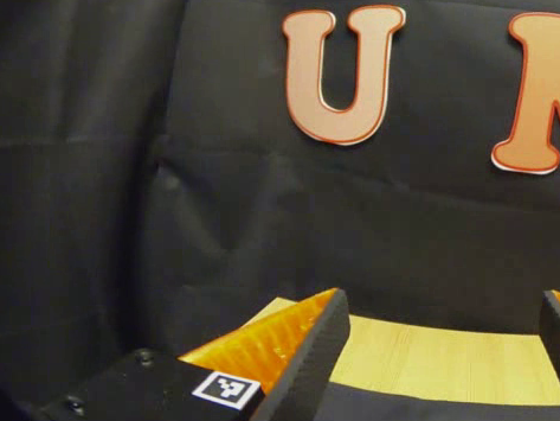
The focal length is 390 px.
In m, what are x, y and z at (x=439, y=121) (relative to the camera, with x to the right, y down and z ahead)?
(0.300, -0.191, 0.652)

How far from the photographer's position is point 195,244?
3.601 ft

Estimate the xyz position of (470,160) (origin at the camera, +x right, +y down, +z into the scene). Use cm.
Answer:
(35.3, -10.1, 63.3)

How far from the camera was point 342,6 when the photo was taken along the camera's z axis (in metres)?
0.736

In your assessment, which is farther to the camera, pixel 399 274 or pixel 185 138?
pixel 185 138

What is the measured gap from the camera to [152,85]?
93.8 cm

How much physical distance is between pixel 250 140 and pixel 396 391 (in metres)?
0.735

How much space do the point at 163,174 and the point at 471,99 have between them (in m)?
0.849

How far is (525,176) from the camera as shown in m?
0.575

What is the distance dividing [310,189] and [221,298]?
0.472 metres

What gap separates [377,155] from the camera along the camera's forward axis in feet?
2.535

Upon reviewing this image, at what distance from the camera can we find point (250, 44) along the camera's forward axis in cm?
91.1

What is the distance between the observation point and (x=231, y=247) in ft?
3.573

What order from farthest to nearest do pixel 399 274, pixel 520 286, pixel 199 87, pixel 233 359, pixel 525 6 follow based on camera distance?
pixel 199 87 → pixel 399 274 → pixel 520 286 → pixel 525 6 → pixel 233 359

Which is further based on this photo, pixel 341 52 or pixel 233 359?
pixel 341 52

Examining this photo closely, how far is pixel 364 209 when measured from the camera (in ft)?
2.709

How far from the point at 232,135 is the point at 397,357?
710 mm
